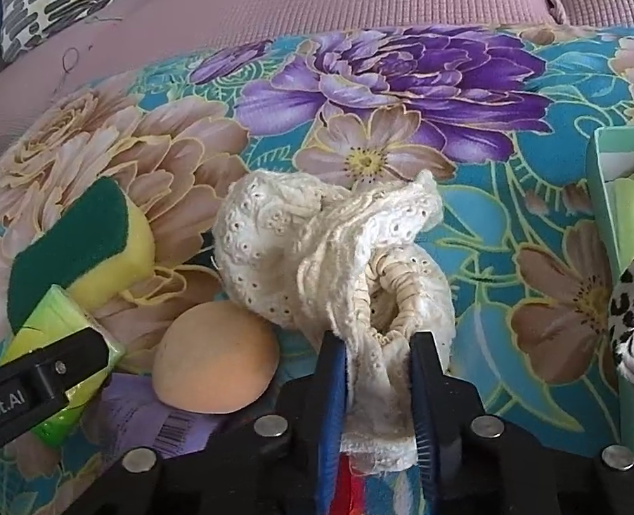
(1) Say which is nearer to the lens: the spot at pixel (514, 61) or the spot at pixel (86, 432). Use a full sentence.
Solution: Looking at the spot at pixel (514, 61) and the spot at pixel (86, 432), what sits nearer the lens is the spot at pixel (86, 432).
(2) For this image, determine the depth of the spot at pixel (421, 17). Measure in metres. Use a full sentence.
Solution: Seen from the camera, the spot at pixel (421, 17) lies at a depth of 0.321 m.
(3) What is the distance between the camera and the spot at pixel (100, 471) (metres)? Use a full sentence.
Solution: The depth of the spot at pixel (100, 471) is 0.162 m.
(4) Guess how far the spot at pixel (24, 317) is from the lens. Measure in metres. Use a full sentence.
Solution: The spot at pixel (24, 317) has a depth from the camera of 0.191 m.
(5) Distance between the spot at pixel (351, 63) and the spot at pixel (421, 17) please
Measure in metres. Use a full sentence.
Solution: The vector from the spot at pixel (351, 63) to the spot at pixel (421, 17) has a length of 0.107 m.
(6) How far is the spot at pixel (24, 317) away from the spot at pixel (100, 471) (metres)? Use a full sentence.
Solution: The spot at pixel (100, 471) lies at a distance from the spot at pixel (24, 317) of about 0.089 m.
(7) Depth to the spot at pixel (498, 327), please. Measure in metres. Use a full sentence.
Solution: The spot at pixel (498, 327) appears at a camera distance of 0.144 m.
